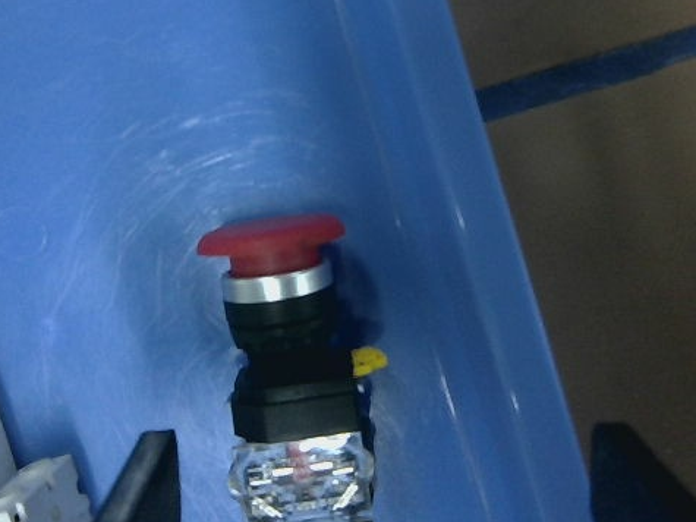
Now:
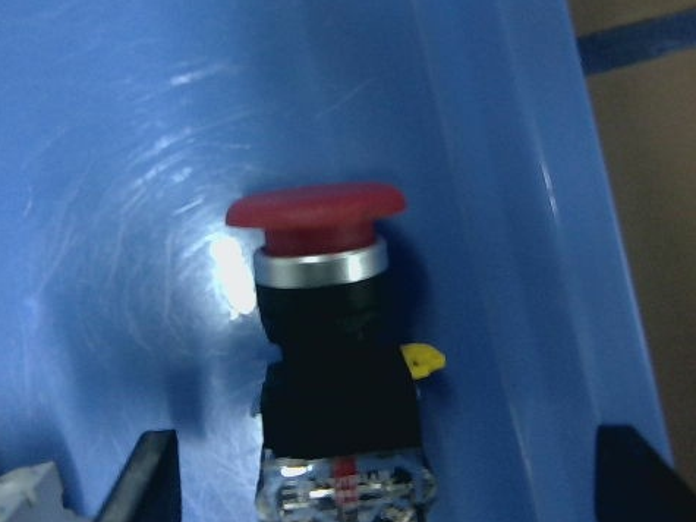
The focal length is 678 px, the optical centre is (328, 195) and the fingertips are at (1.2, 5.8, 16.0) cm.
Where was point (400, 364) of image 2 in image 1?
[343, 362]
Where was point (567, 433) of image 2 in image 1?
[494, 417]
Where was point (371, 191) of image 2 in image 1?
[314, 222]
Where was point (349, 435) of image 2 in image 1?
[302, 423]
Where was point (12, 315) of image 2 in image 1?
[33, 332]
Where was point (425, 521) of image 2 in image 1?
[373, 492]
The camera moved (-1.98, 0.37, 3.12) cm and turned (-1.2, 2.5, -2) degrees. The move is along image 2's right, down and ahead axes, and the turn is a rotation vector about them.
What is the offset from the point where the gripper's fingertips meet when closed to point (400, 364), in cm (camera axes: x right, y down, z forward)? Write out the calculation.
In image 1: (343, 362)
Lens distortion: small
Corrected for the turn = (343, 362) rotated by (1.2, -2.5, 2) degrees = (308, 347)
Shift in x = 308 − 400 = -92 px
Pixels from centre = 308 − 328 = -20 px
Depth = (focal length × move right − pixels from centre × move ahead) / shift = (678 × (-1.98) − (-20) × 3.12) / (-92) = (-1342.44 − (-62.4)) / (-92) = -1280.04 / (-92) = 13.9 cm
Right of the camera = (x − centre x) × depth / focal length = (400 − 328) × 13.9 / 678 = 1.5 cm
Down from the camera = (y − centre y) × depth / focal length = (364 − 195) × 13.9 / 678 = 3.5 cm
From the fingertips = (right, down, depth) − fingertips = (1.5, 3.5, 13.9) − (1.2, 5.8, 16.0) = (0.3, -2.3, -2.1) cm
Would closing now pinch that exact spot? no
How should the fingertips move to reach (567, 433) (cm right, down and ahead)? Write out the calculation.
In image 1: (494, 417)
Lens distortion: small
Corrected for the turn = (494, 417) rotated by (1.2, -2.5, 2) degrees = (455, 404)
Shift in x = 455 − 567 = -112 px
Pixels from centre = 455 − 328 = 127 px
Depth = (focal length × move right − pixels from centre × move ahead) / shift = (678 × (-1.98) − 127 × 3.12) / (-112) = (-1342.44 − 396.24) / (-112) = -1738.68 / (-112) = 15.5 cm
Right of the camera = (x − centre x) × depth / focal length = (567 − 328) × 15.5 / 678 = 5.5 cm
Down from the camera = (y − centre y) × depth / focal length = (433 − 195) × 15.5 / 678 = 5.4 cm
From the fingertips = (right, down, depth) − fingertips = (5.5, 5.4, 15.5) − (1.2, 5.8, 16.0) = (4.3, -0.4, -0.5) cm
Would closing now pinch that exact spot? maybe
